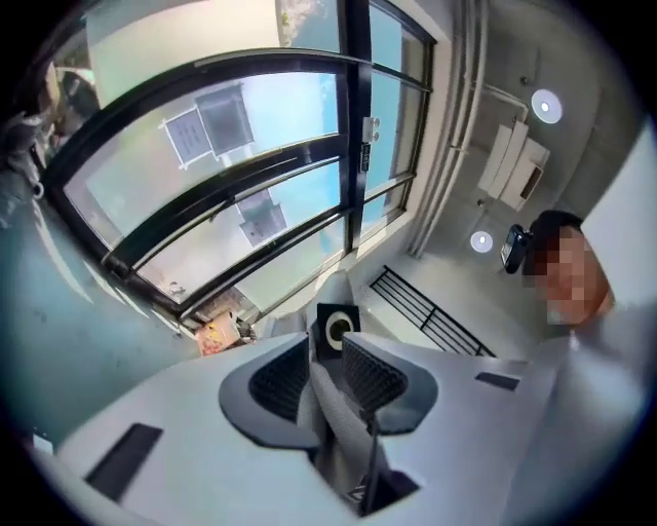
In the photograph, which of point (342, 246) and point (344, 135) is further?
point (342, 246)

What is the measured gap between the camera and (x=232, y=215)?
1138 millimetres

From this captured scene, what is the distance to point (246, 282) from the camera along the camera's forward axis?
1677 mm

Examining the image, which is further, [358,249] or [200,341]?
[358,249]

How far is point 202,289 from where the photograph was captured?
4.241 feet

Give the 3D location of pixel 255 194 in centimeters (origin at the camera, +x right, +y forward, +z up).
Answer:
(-60.4, 116.7, 55.5)

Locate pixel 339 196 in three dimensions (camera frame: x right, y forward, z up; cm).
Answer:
(14.7, 183.6, 80.0)

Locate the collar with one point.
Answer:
[334,330]

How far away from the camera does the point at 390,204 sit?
123.64 inches

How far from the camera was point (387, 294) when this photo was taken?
3.569m

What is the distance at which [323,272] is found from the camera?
2551 mm

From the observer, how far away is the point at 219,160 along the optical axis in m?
0.834

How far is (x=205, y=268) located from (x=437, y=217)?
14.271 ft

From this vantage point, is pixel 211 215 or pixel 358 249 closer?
pixel 211 215

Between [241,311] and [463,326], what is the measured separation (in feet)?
14.778

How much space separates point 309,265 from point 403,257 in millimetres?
3073

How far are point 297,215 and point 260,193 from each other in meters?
0.484

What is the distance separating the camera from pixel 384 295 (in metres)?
3.572
